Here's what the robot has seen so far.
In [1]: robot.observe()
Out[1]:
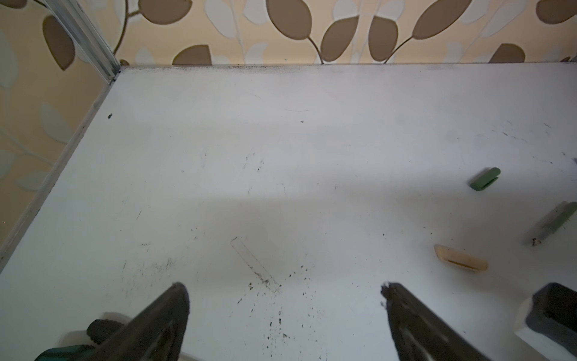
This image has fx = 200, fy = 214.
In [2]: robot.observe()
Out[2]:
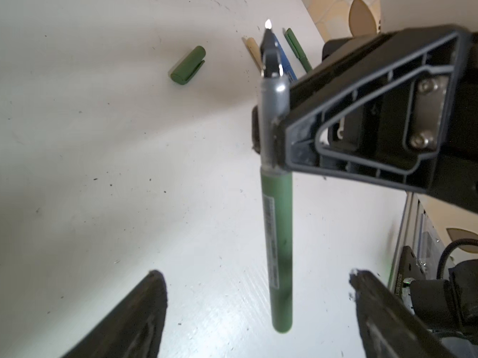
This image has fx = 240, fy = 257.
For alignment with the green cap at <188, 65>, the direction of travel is left.
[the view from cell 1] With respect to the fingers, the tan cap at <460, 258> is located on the right.
